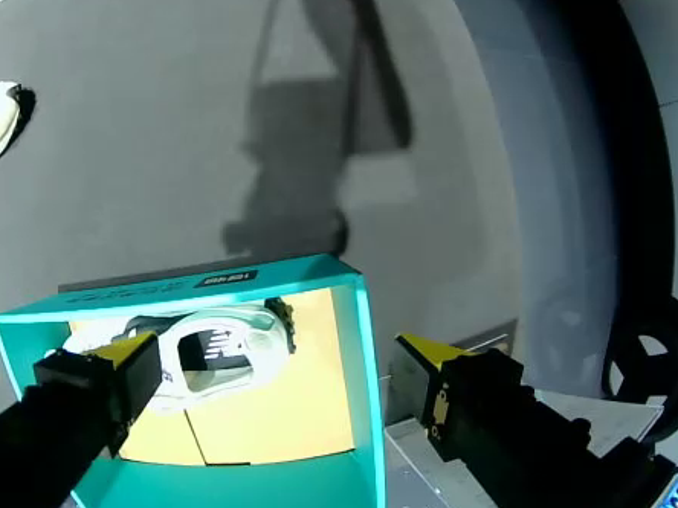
**Question:** How far is the point at 118,8 to the point at 318,342?
(1) 295 mm
(2) 158 mm
(3) 1024 mm
(4) 549 mm
**Answer:** 4

**Question:** How far does the point at 243,41 sit from the point at 176,437?
(1) 536 mm
(2) 276 mm
**Answer:** 1

**Question:** Is the point at 530,270 in excess of 2000 mm from the lens?
(1) No
(2) Yes
**Answer:** 1

**Question:** Let me check the distance from the point at 530,270 to the point at 432,250.
(1) 1297 mm
(2) 2427 mm
**Answer:** 1

**Question:** Depth of the point at 432,250 from the viewer?
(1) 1752 mm
(2) 397 mm
(3) 834 mm
(4) 3682 mm
**Answer:** 2

**Question:** I'd like the distance from the camera to the point at 176,437.
(1) 190 mm
(2) 355 mm
**Answer:** 2

